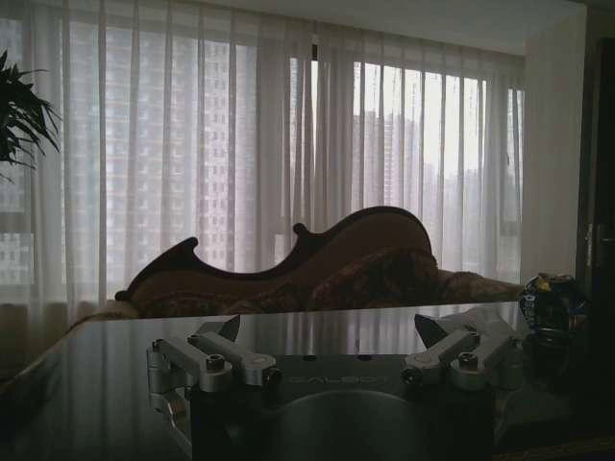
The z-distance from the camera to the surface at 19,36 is 215.1 centimeters.
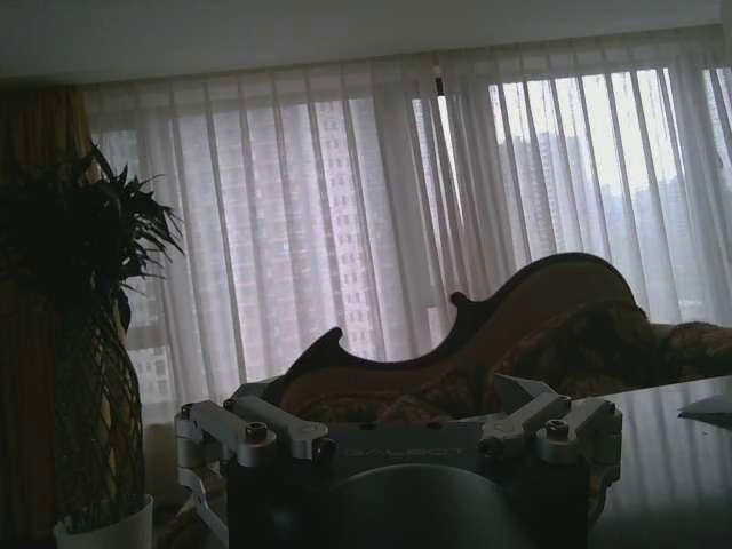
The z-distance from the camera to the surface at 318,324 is 250.1 centimeters.
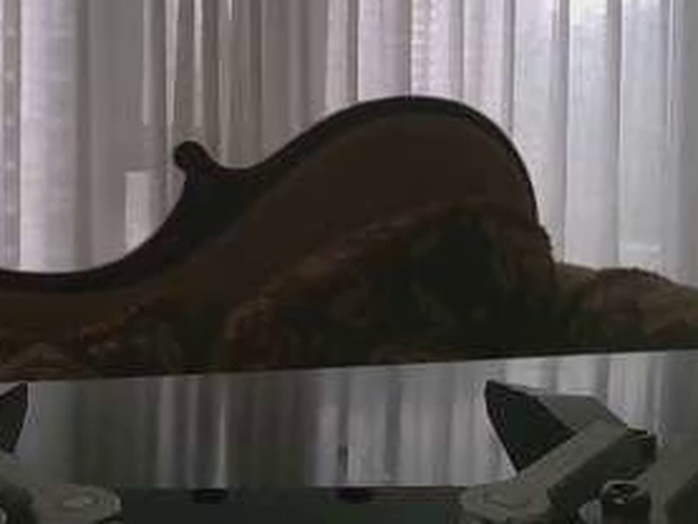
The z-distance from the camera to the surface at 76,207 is 247.4 centimeters.
